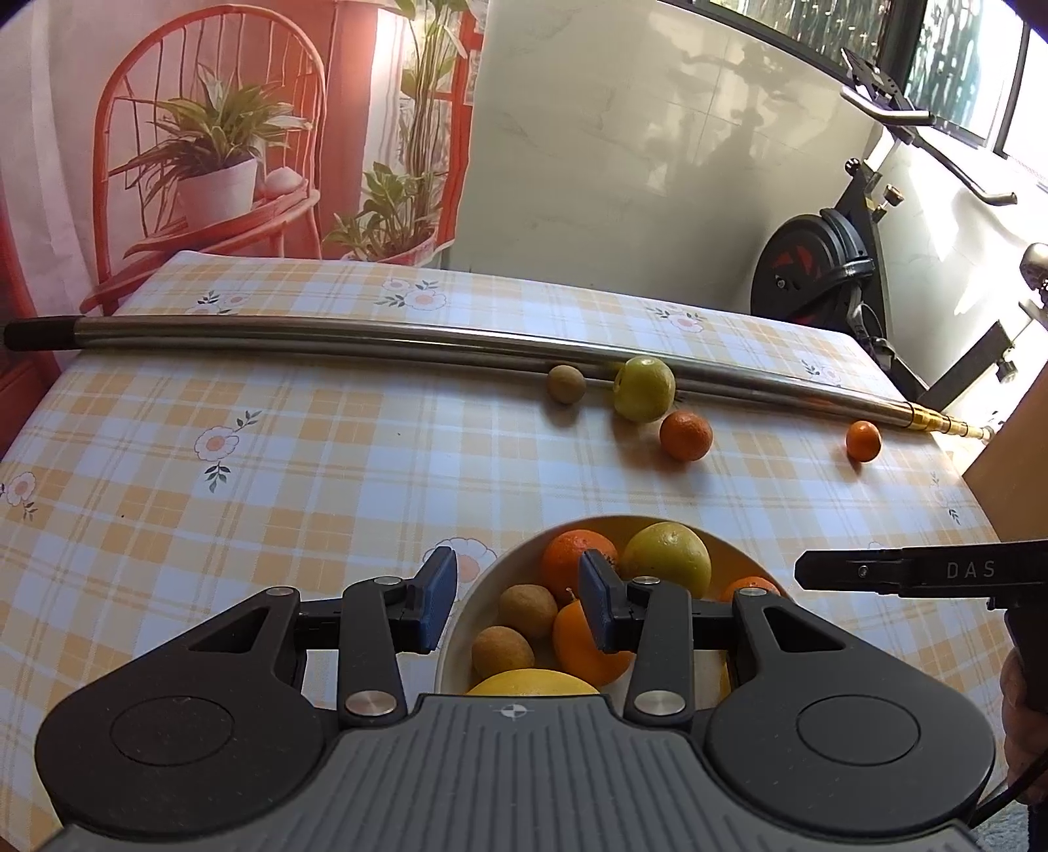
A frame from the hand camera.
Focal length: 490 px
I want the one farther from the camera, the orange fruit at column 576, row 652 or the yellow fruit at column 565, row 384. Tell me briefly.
Probably the yellow fruit.
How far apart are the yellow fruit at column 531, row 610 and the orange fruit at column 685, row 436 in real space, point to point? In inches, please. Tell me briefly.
6.7 in
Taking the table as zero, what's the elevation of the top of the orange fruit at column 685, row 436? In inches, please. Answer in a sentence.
It reaches 1.2 in.
